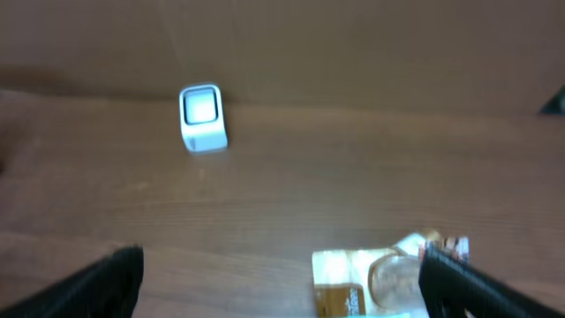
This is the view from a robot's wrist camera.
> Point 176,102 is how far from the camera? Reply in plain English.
Point 176,102 sits 0.743 m from the camera.
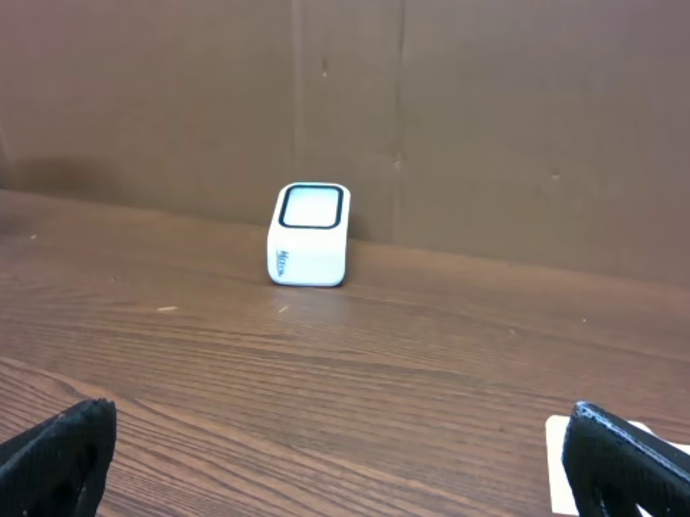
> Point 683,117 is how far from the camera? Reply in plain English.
Point 683,117 sits 0.496 m from the camera.
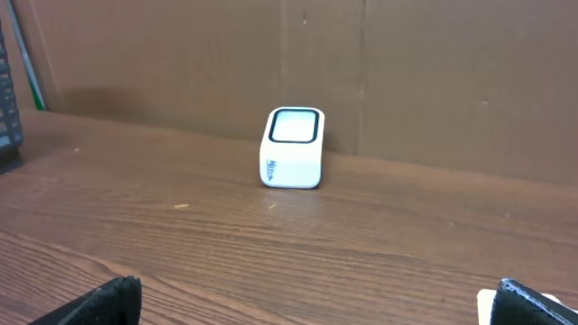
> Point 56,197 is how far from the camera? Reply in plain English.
Point 56,197 sits 0.538 m from the camera.
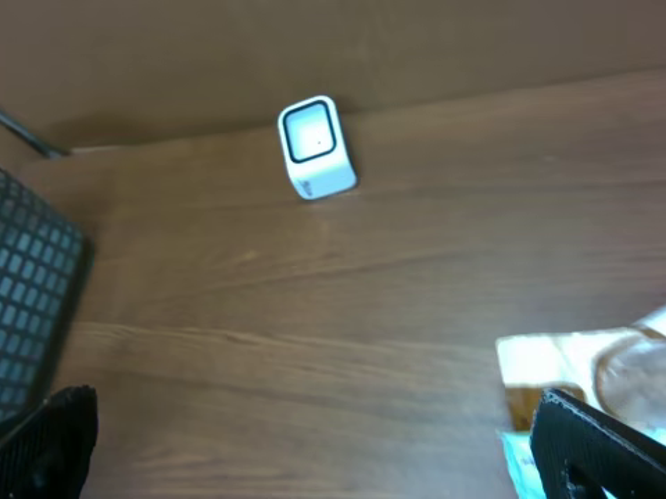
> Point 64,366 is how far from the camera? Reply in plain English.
Point 64,366 sits 0.717 m from the camera.
